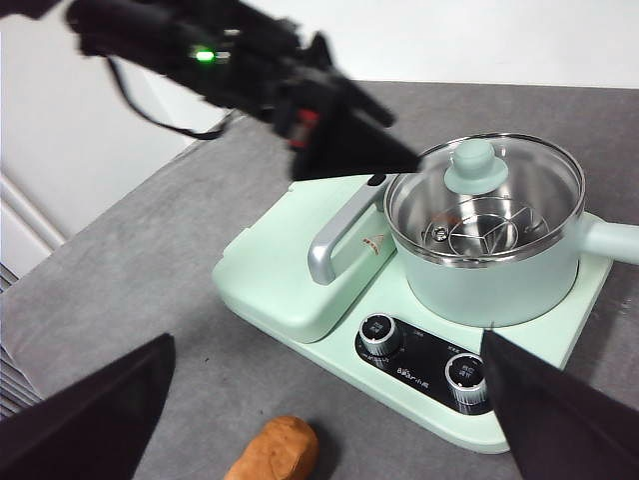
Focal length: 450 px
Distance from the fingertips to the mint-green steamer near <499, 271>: 245 mm.
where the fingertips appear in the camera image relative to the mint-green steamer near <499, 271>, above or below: Below.
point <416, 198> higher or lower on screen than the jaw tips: Higher.
